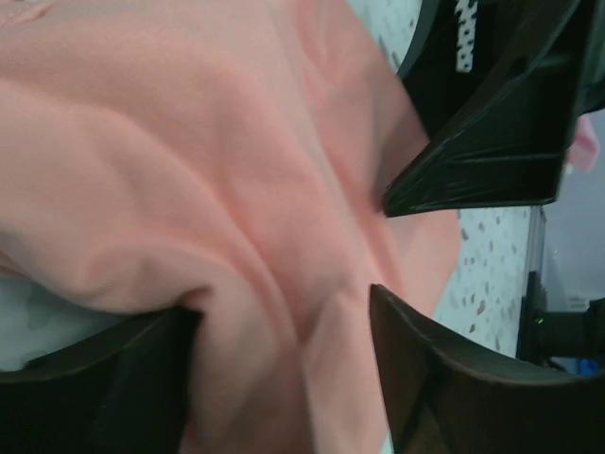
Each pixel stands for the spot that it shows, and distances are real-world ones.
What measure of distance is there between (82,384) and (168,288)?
1.94 inches

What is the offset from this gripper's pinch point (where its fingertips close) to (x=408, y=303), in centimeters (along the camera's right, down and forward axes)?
(6.6, 1.8, 6.5)

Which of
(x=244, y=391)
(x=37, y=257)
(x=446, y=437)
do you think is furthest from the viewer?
(x=244, y=391)

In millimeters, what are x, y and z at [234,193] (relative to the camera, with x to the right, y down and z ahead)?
(-27, -13, 135)

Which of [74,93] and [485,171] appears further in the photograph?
[485,171]

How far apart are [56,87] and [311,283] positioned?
0.105m

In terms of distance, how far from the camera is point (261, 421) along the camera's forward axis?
12.4 cm

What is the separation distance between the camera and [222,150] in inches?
5.11

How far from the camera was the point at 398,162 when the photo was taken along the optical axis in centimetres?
21.3

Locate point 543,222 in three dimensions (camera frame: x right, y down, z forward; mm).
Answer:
(454, -14, 707)

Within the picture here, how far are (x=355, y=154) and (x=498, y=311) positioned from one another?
355 mm

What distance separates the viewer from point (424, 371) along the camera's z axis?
8.0 centimetres

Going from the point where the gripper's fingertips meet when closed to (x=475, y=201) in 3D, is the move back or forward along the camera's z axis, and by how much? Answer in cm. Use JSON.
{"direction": "forward", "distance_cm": 2.8}

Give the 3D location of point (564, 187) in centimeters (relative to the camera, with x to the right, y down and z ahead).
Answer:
(47.3, -7.8, 67.3)

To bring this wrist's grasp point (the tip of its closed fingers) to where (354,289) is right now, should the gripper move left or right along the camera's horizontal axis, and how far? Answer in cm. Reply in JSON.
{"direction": "right", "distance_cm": 2.8}

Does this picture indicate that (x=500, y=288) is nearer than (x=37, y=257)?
No

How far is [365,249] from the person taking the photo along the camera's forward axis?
18.0 centimetres

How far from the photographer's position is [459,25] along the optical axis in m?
0.209

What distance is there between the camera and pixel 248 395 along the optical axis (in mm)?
121

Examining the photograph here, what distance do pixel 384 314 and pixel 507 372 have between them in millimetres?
57

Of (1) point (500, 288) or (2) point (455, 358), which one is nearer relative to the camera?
(2) point (455, 358)

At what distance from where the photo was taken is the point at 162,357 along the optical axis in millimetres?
98

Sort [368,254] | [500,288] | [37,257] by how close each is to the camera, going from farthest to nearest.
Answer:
[500,288]
[368,254]
[37,257]

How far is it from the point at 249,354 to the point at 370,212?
0.323 ft

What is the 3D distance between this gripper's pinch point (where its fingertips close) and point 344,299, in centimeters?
2.5

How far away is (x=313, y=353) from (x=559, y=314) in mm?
507

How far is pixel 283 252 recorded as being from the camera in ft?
0.470
